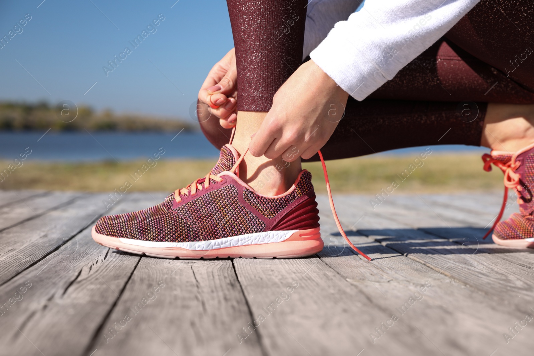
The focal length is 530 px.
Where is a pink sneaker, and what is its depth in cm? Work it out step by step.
Position in the image: (220, 221)
Opposite edges: (93, 229), (317, 214)
Apparent size = √((317 − 93)² + (229 − 214)²) = 225 px
Real size ≈ 26.0 cm
Distance = focal length × real size ÷ apparent size = 530 × 26.0 ÷ 225 = 61.2 cm
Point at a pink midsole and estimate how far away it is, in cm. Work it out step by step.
Position in the image: (258, 250)
Opposite edges: (93, 239), (322, 247)
Apparent size = √((322 − 93)² + (247 − 239)²) = 229 px
Real size ≈ 26.5 cm
Distance = focal length × real size ÷ apparent size = 530 × 26.5 ÷ 229 = 61.3 cm
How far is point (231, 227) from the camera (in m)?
0.608
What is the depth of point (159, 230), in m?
0.609
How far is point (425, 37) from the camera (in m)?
0.531
